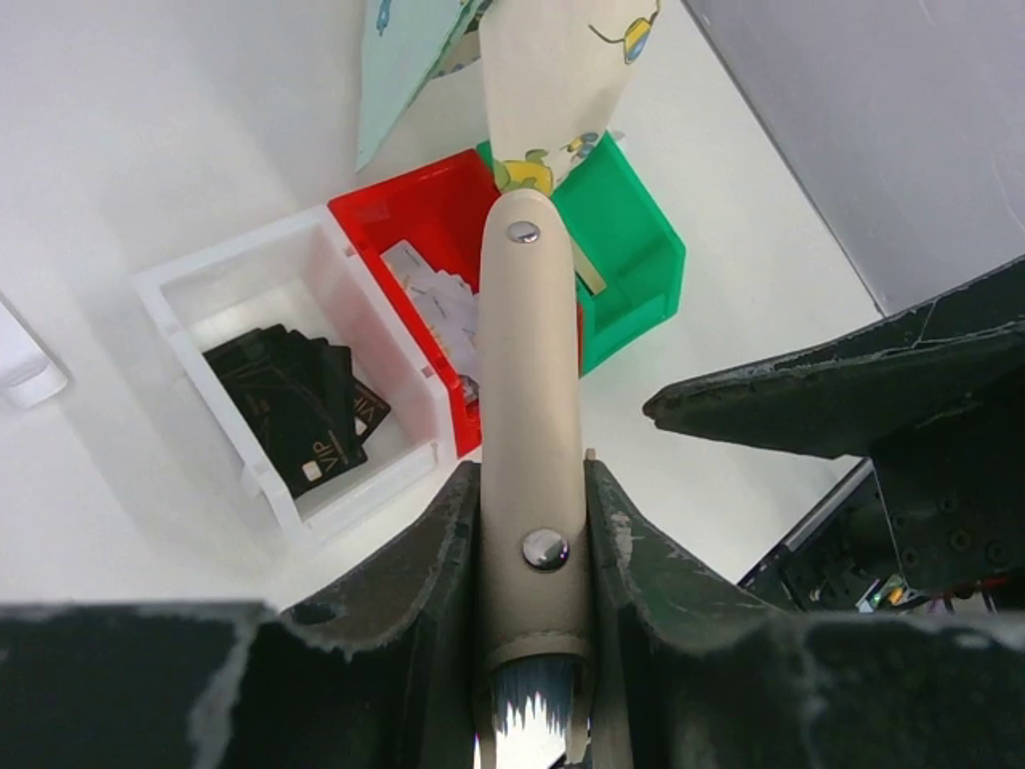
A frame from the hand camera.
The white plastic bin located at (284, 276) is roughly 11.8 cm across.
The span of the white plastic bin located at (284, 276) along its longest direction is 17.9 cm.
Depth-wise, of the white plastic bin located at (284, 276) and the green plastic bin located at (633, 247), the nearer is the white plastic bin.
